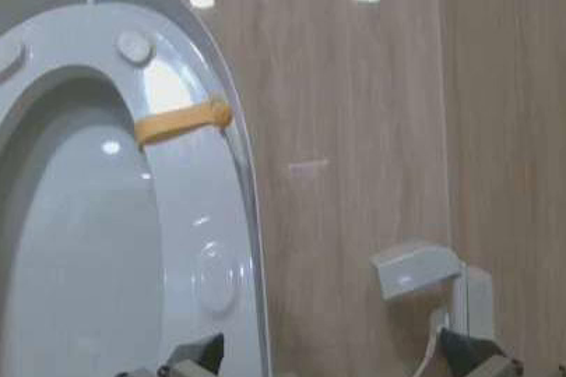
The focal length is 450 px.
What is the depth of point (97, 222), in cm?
46.8
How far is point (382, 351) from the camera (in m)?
0.728
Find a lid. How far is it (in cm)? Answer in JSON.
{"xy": [48, 285], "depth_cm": 45.6}
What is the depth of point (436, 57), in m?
0.770
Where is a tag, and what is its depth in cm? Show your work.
Location: (182, 122)
Edge pixels: (134, 133), (231, 111)
Size in the image = √((231 - 134)² + (133 - 111)²) = 99 px
Actual size ≈ 9.4 cm
Depth = focal length · actual size / size in the image = 450 · 9.4 / 99 = 42.7 cm
